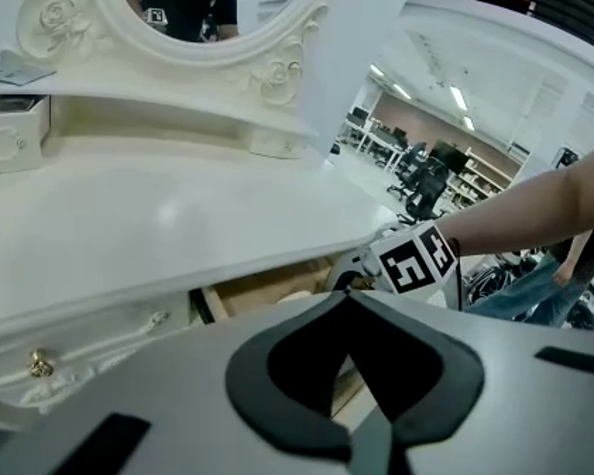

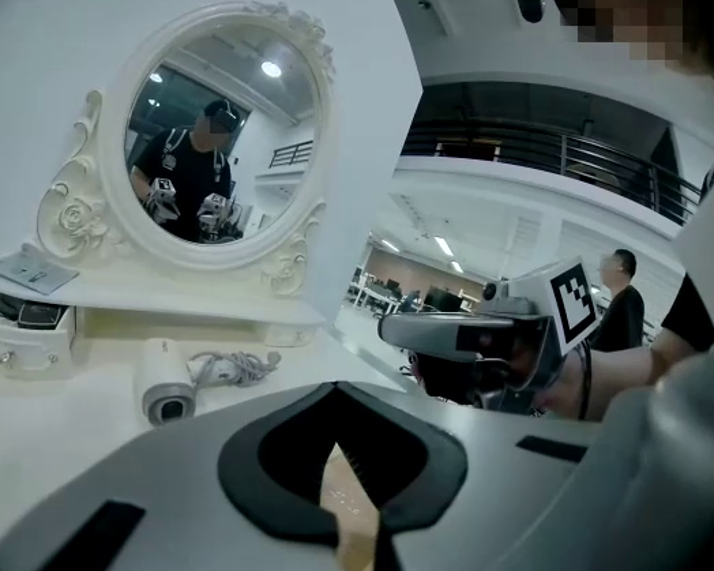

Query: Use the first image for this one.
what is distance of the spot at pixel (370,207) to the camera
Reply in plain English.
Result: The depth at the spot at pixel (370,207) is 20.4 inches.
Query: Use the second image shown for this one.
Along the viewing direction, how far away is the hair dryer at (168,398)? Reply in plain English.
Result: The camera is separated from the hair dryer at (168,398) by 6.3 inches.
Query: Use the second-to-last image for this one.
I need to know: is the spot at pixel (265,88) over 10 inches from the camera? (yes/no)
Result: yes
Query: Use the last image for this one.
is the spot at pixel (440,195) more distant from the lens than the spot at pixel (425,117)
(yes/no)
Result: no
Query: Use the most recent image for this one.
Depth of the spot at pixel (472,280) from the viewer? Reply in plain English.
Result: Along the camera's viewing axis, the spot at pixel (472,280) is 185.7 inches out.
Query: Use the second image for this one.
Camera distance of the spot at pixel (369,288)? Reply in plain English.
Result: Along the camera's viewing axis, the spot at pixel (369,288) is 193.7 inches out.
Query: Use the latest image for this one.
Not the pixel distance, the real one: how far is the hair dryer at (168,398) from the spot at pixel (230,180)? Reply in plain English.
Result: The hair dryer at (168,398) and the spot at pixel (230,180) sit about 18.2 inches from each other.
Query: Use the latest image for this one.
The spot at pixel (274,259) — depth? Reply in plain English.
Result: Looking through the camera, the spot at pixel (274,259) is about 21.1 inches away.
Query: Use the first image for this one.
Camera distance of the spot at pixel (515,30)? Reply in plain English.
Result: The estimated depth of the spot at pixel (515,30) from the camera is 30.1 inches.
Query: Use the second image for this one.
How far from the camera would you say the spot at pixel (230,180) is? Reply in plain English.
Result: Along the camera's viewing axis, the spot at pixel (230,180) is 15.8 inches out.
